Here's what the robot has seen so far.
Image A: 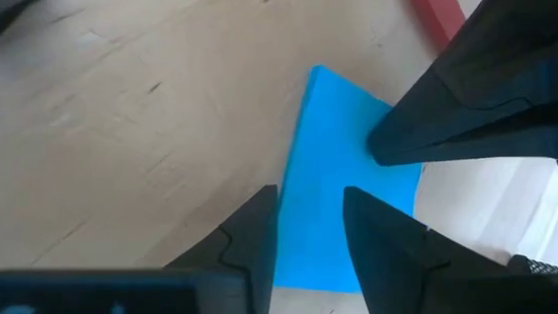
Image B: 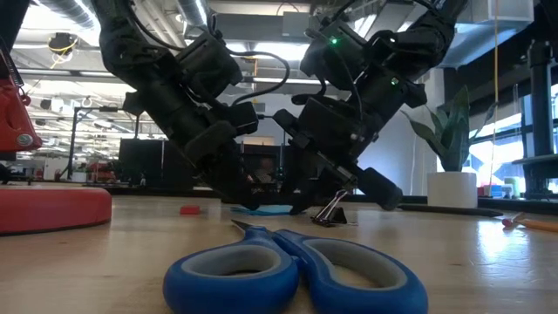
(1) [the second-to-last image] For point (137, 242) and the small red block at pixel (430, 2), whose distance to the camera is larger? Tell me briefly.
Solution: The small red block at pixel (430, 2) is further.
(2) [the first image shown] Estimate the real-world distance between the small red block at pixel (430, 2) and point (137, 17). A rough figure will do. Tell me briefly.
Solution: It comes to 119 mm.
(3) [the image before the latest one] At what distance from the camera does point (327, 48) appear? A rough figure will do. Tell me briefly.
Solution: I'd estimate 114 mm.
